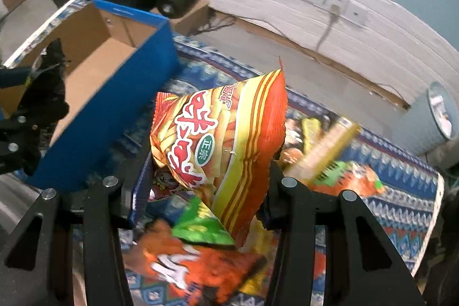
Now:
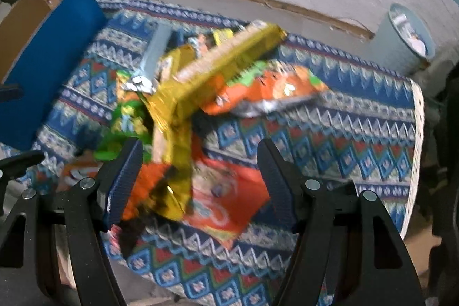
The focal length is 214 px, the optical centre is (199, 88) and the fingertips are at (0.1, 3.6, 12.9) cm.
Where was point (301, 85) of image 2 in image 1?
[368, 188]
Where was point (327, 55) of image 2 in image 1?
[385, 151]
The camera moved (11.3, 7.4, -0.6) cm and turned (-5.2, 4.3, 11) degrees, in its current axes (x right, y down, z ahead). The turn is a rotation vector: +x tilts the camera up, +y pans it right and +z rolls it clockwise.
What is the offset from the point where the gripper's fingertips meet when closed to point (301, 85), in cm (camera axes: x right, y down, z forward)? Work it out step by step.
Same point in image 1: (368, 188)
Lens distortion: too large to triangulate
Depth ≈ 23.0 cm
Right of the camera ≈ 12.1 cm
Down from the camera ≈ -0.4 cm
Offset = (right, down, depth) - fingertips = (12.1, -0.4, 23.0) - (0.1, 3.6, 12.9) = (12.0, -4.0, 10.1) cm
Between the fingers? no
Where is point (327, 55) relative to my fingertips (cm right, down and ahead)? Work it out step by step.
Same point in image 1: (385, 151)
Lens distortion: too large to triangulate
Depth ≈ 28.4 cm
Right of the camera ≈ 19.8 cm
Down from the camera ≈ -5.2 cm
Offset = (right, down, depth) - fingertips = (19.8, -5.2, 28.4) - (0.1, 3.6, 12.9) = (19.7, -8.8, 15.5) cm
Between the fingers? no
